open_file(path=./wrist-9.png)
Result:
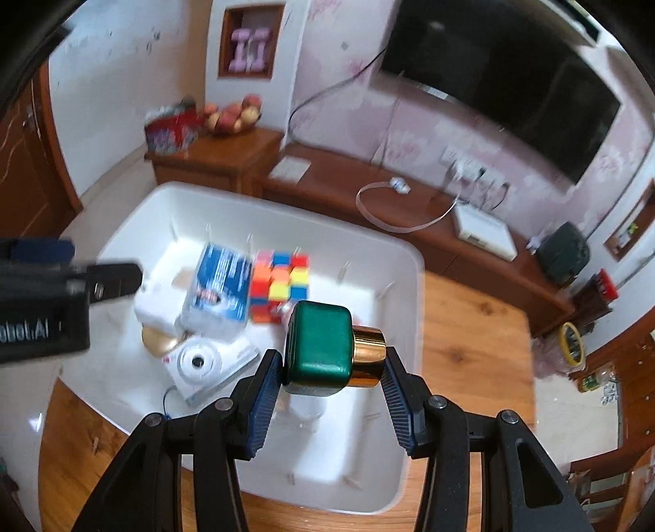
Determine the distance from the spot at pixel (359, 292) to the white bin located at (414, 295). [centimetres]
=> 9.2 centimeters
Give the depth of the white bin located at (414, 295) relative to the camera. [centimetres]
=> 22.0 centimeters
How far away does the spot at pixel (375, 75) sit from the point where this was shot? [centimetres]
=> 73.2 centimeters
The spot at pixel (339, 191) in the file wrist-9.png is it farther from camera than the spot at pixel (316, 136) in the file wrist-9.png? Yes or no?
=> no
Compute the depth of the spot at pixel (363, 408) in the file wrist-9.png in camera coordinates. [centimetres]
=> 22.6 centimeters
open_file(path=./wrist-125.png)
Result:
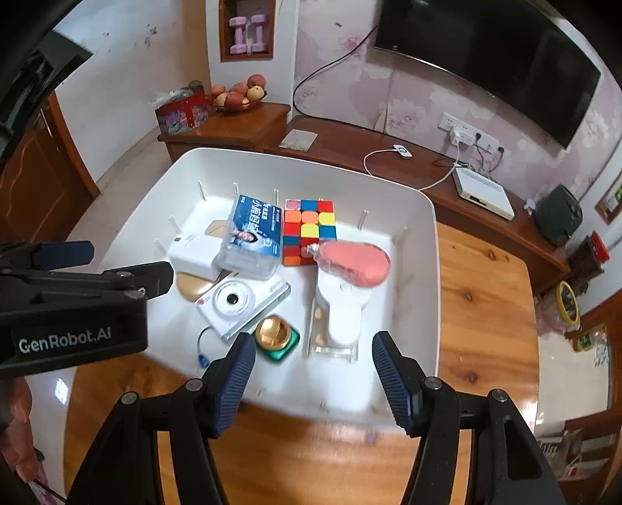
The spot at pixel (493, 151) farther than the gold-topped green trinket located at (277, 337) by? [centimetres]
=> 63.9 centimeters
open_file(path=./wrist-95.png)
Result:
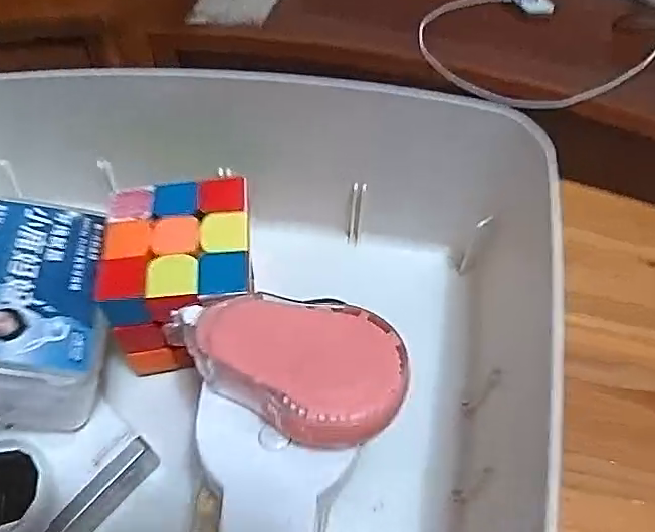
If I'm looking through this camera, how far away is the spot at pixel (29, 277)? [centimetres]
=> 20.3 centimeters
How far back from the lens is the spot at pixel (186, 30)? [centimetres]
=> 87.8 centimeters
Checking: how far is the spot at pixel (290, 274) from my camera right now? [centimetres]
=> 27.1 centimeters
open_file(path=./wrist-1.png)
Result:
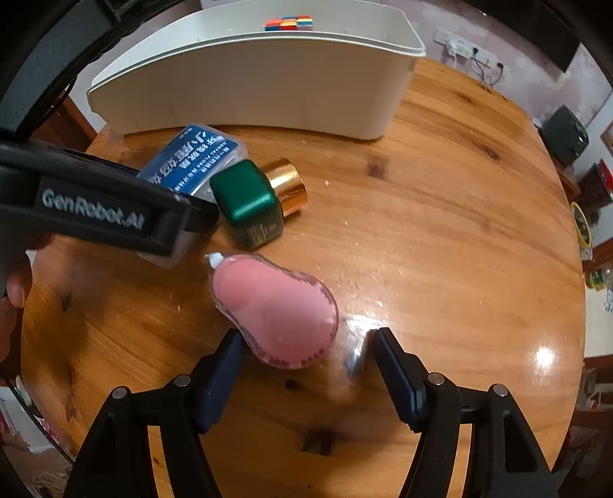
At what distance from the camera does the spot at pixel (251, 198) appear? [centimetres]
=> 10.0 centimeters
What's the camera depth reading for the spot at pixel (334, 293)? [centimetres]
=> 12.5 centimeters
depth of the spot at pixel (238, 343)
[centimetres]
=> 10.4 centimeters
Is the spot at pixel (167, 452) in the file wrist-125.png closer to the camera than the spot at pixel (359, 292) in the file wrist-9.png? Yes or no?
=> yes
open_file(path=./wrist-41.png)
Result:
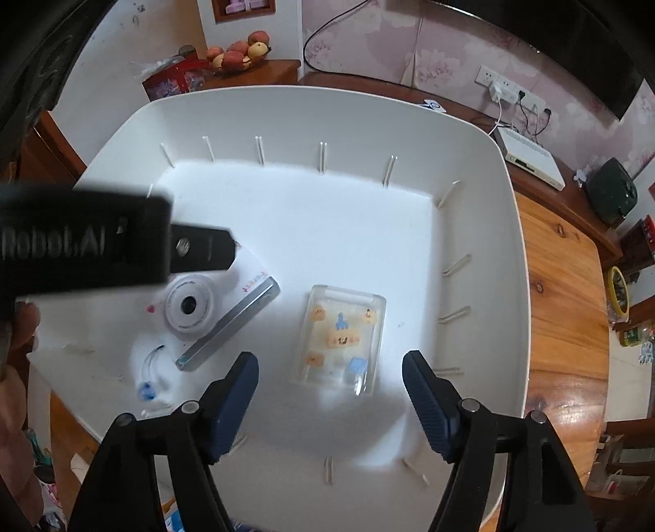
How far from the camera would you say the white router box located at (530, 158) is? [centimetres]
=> 61.3 centimeters
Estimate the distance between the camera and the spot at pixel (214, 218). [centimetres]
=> 19.1 centimeters
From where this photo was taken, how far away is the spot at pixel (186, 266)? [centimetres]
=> 7.8 centimeters
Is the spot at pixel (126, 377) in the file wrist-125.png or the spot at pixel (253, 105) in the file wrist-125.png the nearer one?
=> the spot at pixel (126, 377) in the file wrist-125.png
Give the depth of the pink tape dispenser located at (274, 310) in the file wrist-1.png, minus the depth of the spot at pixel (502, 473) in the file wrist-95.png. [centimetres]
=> -7.0 centimeters
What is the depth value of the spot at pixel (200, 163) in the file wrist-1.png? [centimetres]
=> 11.1 centimeters
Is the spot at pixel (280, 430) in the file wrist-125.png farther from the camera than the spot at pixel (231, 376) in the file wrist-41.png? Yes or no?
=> yes
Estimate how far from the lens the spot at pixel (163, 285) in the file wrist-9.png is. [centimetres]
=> 21.4 centimeters
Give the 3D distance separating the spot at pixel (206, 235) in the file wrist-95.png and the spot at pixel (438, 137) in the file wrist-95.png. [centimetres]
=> 9.2 centimeters
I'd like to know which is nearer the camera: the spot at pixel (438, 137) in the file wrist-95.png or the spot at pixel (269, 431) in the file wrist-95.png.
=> the spot at pixel (269, 431) in the file wrist-95.png
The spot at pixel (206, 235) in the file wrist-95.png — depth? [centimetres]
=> 21.7 centimeters
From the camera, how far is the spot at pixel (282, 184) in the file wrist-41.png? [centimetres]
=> 20.3 centimeters
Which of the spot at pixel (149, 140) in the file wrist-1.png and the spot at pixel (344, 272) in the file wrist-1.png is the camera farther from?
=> the spot at pixel (149, 140) in the file wrist-1.png
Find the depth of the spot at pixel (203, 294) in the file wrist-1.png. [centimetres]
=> 12.4 centimeters
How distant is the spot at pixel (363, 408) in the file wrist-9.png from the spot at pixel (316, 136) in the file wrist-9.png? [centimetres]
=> 117.3 centimeters
